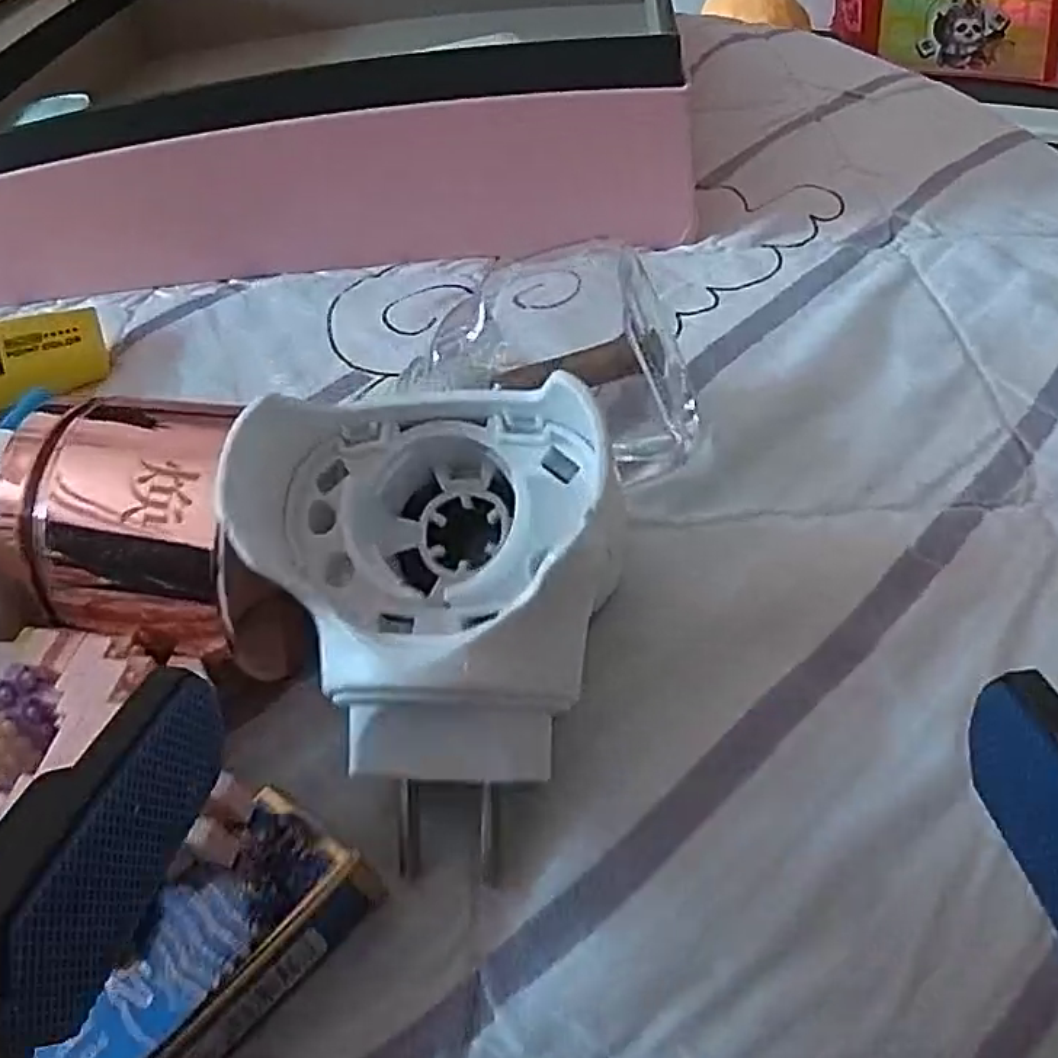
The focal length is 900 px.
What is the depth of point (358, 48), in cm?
38.5
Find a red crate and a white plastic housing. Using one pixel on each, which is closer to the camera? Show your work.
Red crate: pixel (972, 23), depth ~ 107.6 cm
White plastic housing: pixel (448, 535), depth ~ 12.6 cm
Comparison: 12.6 < 107.6
Closer to the camera: white plastic housing
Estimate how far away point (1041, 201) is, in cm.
24.4
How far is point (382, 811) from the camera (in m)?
0.124
